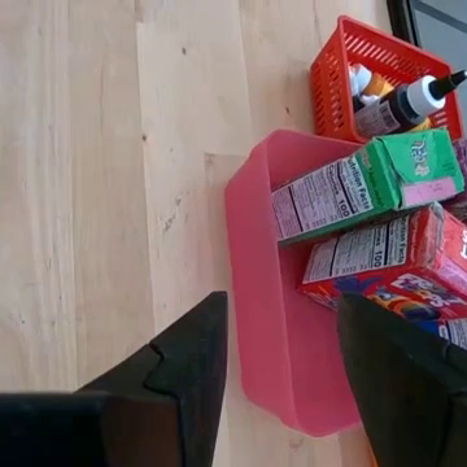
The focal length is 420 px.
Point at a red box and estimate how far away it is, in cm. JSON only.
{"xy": [413, 260], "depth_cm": 23.6}
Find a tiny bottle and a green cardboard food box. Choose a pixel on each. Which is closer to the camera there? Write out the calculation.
Tiny bottle: at (398, 112), depth ≈ 32.5 cm
Green cardboard food box: at (398, 175), depth ≈ 23.1 cm
Depths: 23.1 < 32.5
Closer: green cardboard food box
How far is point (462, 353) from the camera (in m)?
0.071
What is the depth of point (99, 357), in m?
0.246
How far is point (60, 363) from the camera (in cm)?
23.5
